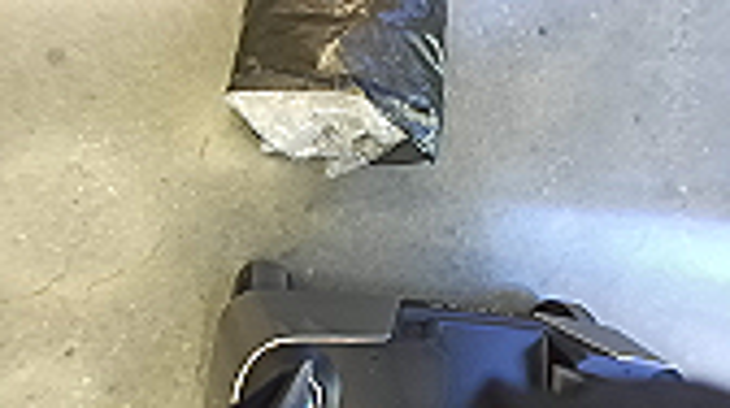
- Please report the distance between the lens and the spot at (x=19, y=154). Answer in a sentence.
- In this image, the depth of the spot at (x=19, y=154) is roughly 21.8 in.
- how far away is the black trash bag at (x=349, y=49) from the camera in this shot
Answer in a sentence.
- The black trash bag at (x=349, y=49) lies at roughly 17.6 in from the camera.
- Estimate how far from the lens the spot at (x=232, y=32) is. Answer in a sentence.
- The z-distance from the camera to the spot at (x=232, y=32) is 24.7 in.
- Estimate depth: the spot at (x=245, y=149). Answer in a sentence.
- The camera sees the spot at (x=245, y=149) at a depth of 25.2 in.
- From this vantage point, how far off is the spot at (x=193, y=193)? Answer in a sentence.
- From where the picture was taken, the spot at (x=193, y=193) is about 24.5 in away.
